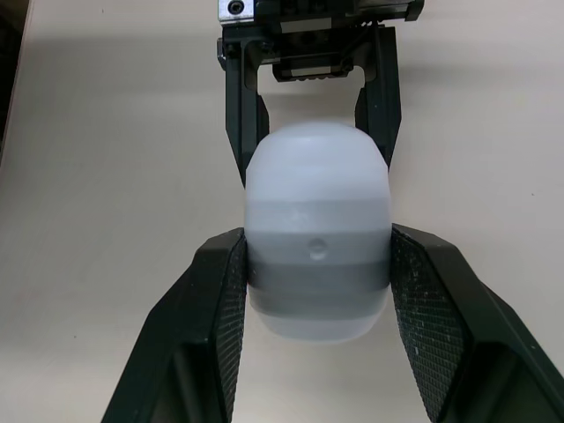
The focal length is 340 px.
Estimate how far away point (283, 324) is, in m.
0.093
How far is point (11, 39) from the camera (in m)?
0.233
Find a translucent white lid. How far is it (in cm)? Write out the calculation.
Pixel: (317, 202)
Edges: (245, 229), (390, 233)
Span in pixels = √((390 - 245)² + (233 - 229)²) = 145 px
Physical span ≈ 3.9 cm
Distance = focal length × physical span / span in pixels = 340 × 3.9 / 145 = 9.1 cm
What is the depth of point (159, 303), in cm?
6.5
